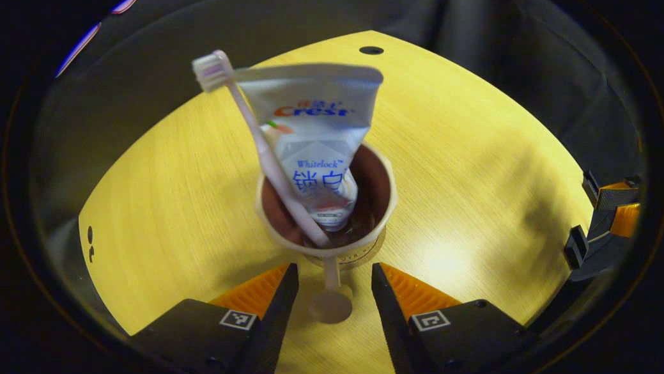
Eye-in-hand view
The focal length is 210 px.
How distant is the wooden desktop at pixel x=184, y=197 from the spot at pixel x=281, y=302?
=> approx 0.217 m
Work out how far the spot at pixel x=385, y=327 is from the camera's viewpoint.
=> 0.083 m or so.
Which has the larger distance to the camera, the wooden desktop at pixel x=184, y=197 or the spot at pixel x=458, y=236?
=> the wooden desktop at pixel x=184, y=197
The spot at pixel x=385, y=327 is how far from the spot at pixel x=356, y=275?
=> Straight line: 0.089 m.
